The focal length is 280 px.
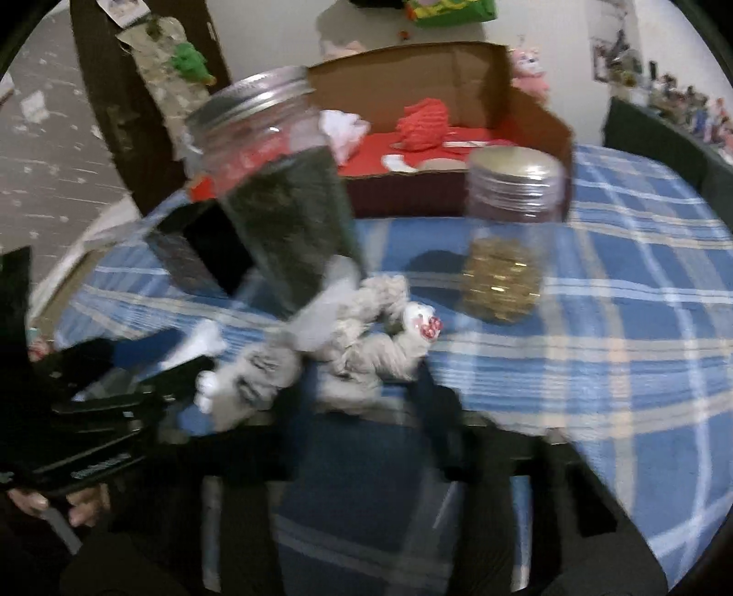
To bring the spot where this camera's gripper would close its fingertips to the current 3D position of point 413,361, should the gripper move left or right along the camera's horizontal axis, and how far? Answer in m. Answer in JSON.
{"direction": "right", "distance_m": 0.020}

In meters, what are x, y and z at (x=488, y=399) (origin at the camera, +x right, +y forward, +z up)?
(0.053, 0.107, -0.046)

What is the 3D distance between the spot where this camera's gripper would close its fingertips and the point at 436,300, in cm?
5.6

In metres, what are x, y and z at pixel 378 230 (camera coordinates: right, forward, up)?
(0.010, 0.208, 0.046)

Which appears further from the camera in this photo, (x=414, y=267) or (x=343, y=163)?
(x=343, y=163)

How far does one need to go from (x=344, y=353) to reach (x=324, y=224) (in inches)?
2.26

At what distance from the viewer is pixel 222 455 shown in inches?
2.43

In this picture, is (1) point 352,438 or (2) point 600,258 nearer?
(1) point 352,438

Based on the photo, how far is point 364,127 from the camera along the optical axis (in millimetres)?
305

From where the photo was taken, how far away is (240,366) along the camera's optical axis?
134 mm

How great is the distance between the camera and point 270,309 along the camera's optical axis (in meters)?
0.177

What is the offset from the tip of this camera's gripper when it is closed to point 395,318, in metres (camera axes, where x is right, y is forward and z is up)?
(0.013, 0.002, 0.024)

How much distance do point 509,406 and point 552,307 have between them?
6.2cm

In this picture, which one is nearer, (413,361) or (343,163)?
(413,361)

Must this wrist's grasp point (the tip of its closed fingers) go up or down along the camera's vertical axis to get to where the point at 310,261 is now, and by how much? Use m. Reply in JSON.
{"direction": "up", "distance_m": 0.051}

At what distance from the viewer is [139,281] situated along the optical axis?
26.1 centimetres

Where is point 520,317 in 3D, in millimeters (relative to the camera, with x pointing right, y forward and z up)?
(80, 128, -13)

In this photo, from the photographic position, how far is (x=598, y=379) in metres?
0.094

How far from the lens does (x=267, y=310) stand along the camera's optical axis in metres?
0.177

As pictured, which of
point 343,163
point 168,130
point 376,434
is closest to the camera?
point 376,434

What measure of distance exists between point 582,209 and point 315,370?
23.8 centimetres

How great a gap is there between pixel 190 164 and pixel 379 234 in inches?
46.74

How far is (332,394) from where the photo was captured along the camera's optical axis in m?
0.119

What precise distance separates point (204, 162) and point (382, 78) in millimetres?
366

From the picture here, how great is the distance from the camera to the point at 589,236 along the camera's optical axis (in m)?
0.157

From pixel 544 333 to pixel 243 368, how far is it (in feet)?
0.502

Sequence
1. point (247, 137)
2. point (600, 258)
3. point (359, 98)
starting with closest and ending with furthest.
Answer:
point (247, 137), point (600, 258), point (359, 98)
